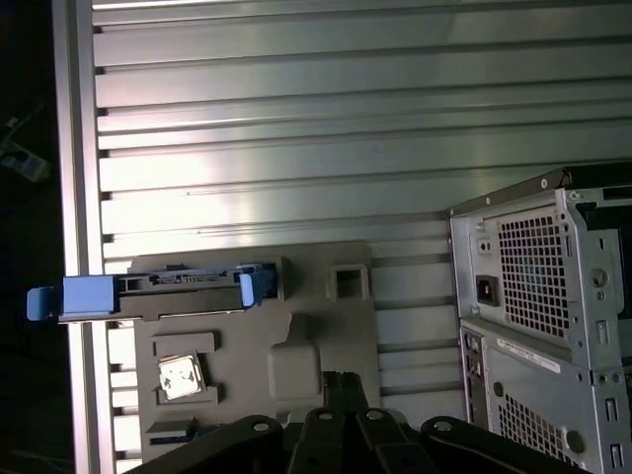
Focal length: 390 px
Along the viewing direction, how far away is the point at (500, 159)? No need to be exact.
0.37 m from the camera.
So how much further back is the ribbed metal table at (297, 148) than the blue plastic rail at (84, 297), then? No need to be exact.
That's about 0.17 m.
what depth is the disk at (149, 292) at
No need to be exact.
It's about 0.21 m away.
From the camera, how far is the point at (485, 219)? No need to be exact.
Somewhere near 0.32 m.
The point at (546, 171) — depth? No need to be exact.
Around 0.37 m.
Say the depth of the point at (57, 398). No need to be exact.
The depth is 1.14 m.
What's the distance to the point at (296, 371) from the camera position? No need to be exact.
It's roughly 0.21 m from the lens.
